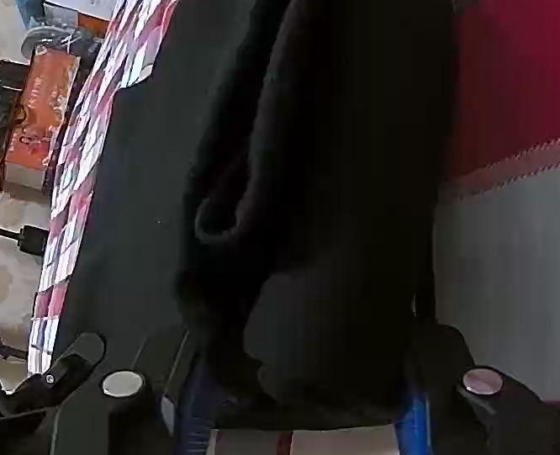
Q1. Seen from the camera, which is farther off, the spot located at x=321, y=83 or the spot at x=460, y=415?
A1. The spot located at x=321, y=83 is farther.

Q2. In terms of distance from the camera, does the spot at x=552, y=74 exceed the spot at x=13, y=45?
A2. no

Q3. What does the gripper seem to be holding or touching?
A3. dark folded fabric

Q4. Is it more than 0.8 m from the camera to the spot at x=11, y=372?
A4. yes

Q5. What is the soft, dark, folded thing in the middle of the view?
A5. a piece of black cloth

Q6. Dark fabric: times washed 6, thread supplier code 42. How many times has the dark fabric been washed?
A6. 6 times

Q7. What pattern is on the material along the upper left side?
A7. a checked pattern

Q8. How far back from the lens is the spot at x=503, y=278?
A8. Looks like 0.120 m.

